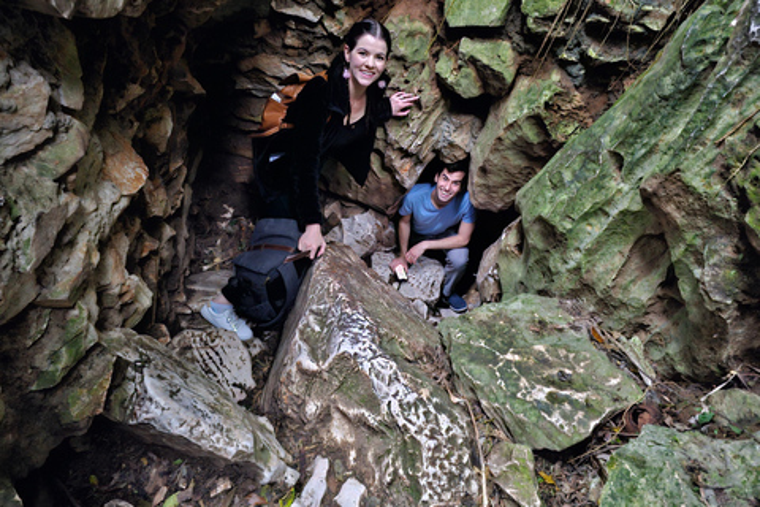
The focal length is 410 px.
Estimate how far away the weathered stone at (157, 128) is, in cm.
289.6
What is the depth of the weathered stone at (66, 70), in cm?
178.7
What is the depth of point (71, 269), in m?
1.851
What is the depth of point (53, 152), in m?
1.763
